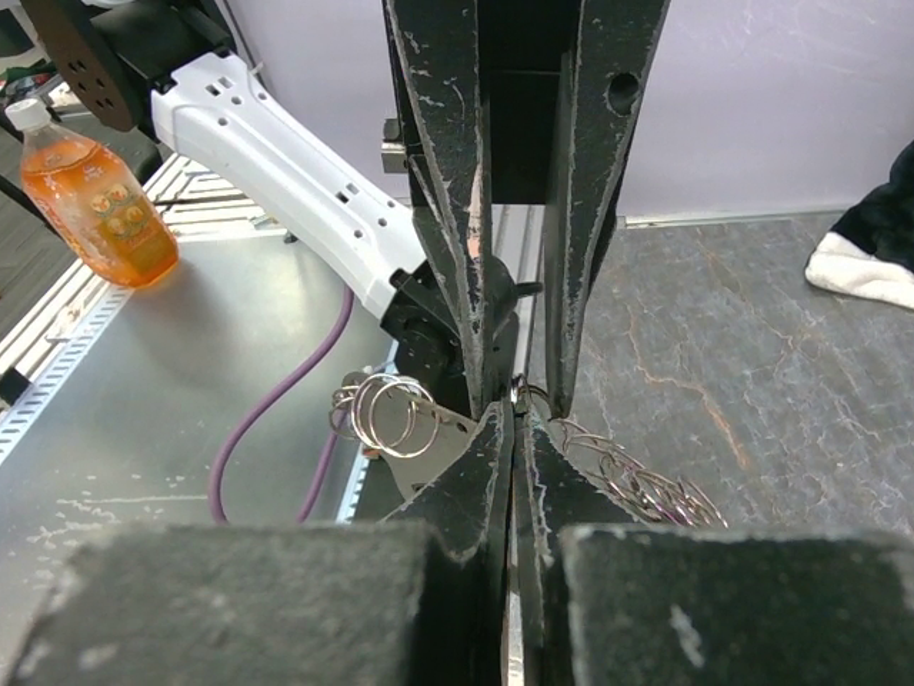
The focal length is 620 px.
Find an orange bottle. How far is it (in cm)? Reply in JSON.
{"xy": [84, 192], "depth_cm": 60.7}
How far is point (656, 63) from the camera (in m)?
0.608
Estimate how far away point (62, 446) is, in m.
0.548
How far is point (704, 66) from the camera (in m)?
0.604
